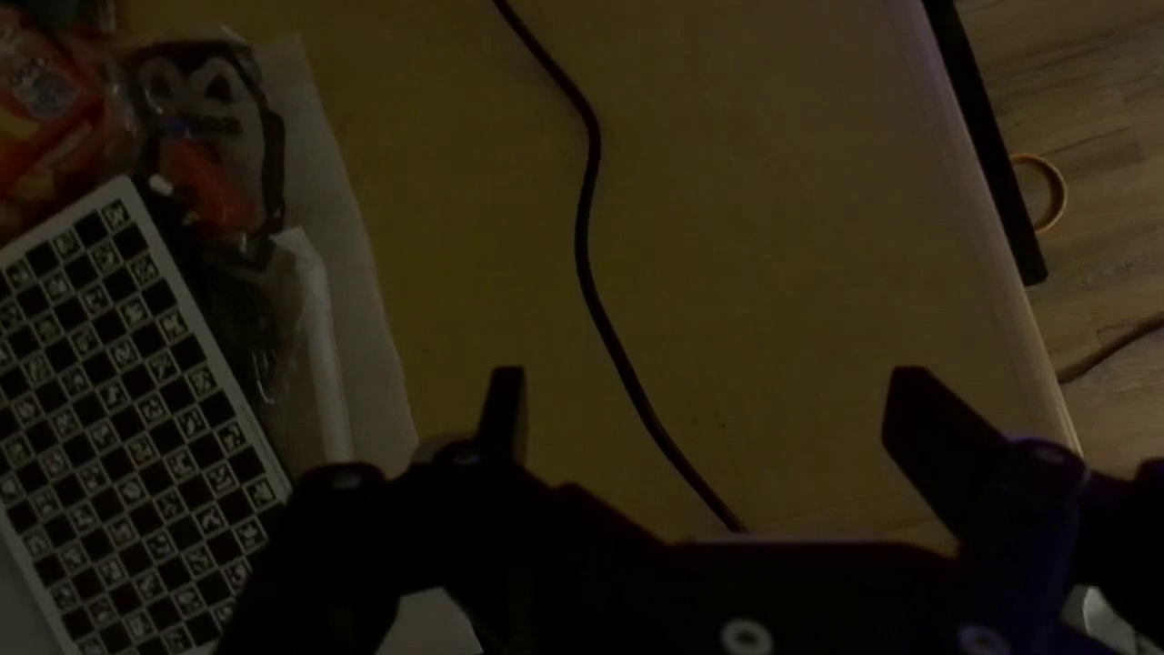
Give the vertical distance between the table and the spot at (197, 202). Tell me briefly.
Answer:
It's 42mm up.
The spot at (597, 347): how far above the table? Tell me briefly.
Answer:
Its height is 0mm.
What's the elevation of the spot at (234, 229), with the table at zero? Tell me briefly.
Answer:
Its height is 33mm.
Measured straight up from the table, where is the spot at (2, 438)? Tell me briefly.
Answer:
It's 35mm up.
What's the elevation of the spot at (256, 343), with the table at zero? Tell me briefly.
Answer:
Its height is 28mm.
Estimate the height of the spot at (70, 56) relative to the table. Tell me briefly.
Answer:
Its height is 46mm.
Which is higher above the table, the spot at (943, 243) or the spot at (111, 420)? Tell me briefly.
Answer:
It's the spot at (111, 420).
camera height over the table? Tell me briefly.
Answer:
It's 421mm up.
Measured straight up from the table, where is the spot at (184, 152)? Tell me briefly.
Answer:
It's 53mm up.
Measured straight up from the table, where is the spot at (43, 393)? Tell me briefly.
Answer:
It's 39mm up.
